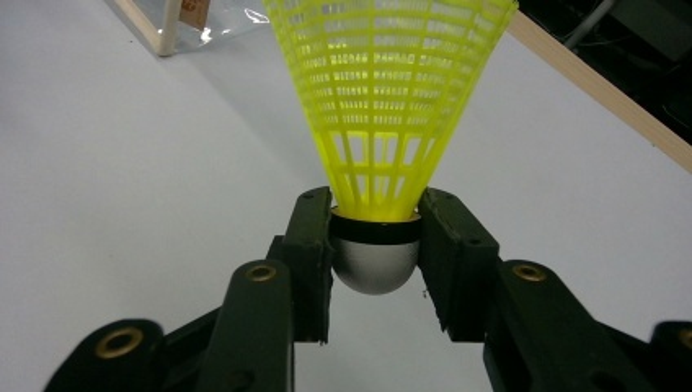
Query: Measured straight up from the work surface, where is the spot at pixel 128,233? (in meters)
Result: Approx. 0.000 m.
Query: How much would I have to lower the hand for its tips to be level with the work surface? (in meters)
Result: Approx. 0.109 m.
